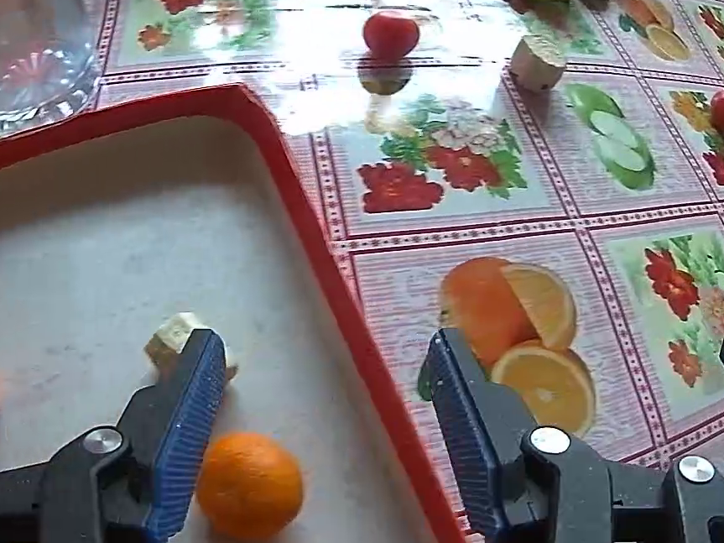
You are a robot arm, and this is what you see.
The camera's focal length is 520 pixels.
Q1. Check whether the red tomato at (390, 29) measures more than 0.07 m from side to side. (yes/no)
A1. no

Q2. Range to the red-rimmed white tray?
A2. About 0.206 m from the camera.

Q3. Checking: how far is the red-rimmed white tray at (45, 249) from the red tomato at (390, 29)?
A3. Approximately 0.218 m.

